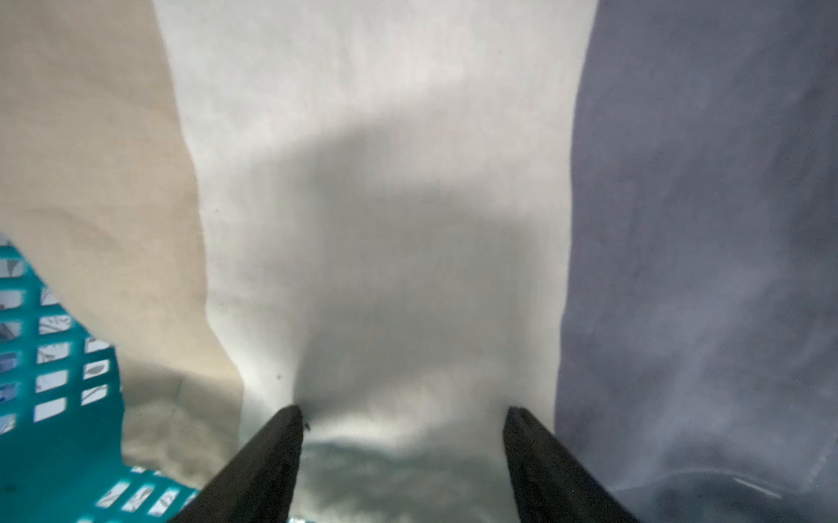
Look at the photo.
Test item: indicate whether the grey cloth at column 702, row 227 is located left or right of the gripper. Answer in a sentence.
The answer is right.

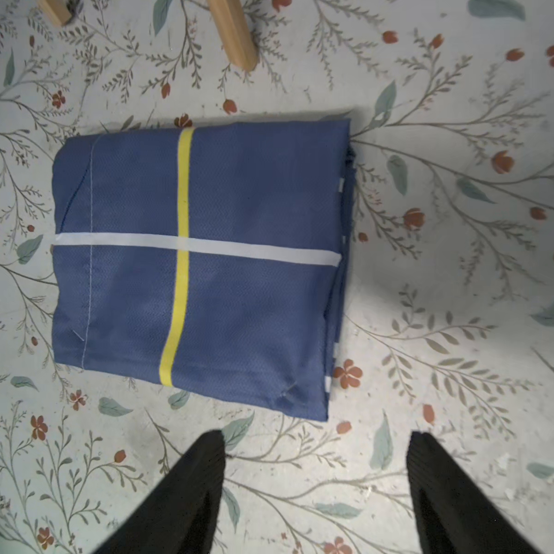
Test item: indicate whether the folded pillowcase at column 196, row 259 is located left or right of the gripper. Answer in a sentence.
The answer is left.

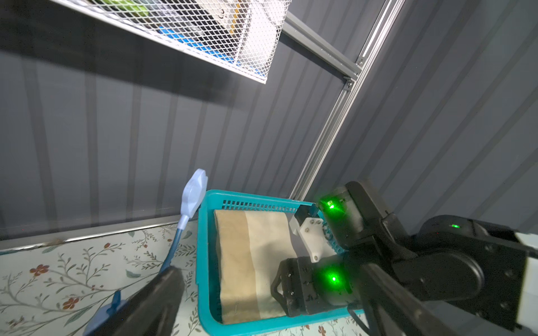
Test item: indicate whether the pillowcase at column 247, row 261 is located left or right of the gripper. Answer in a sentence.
The answer is left.

